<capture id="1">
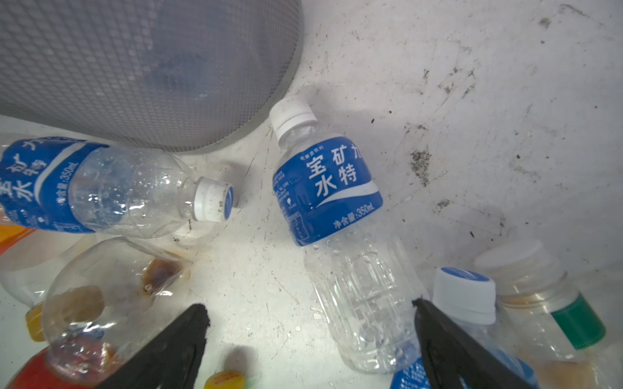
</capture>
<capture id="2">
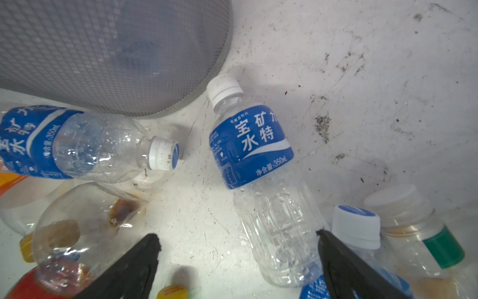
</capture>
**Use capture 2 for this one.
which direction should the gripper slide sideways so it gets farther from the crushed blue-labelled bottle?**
right

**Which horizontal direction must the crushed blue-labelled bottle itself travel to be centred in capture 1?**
right

